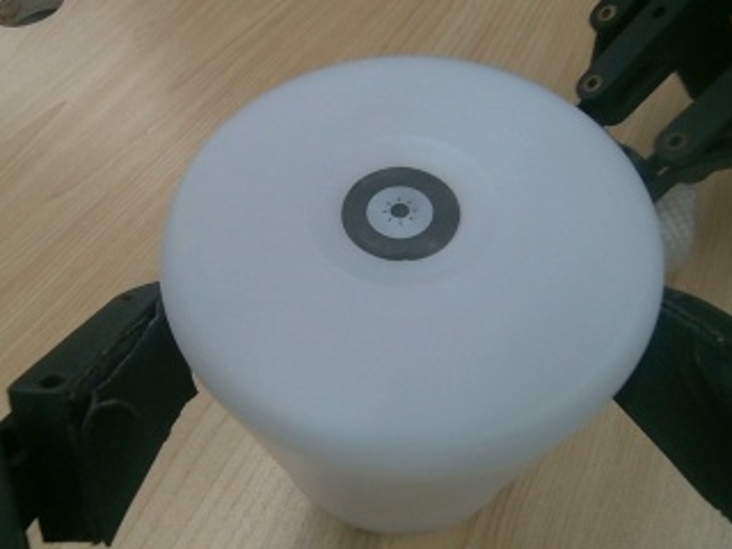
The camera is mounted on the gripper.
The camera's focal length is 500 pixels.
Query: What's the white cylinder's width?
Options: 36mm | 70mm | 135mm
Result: 70mm
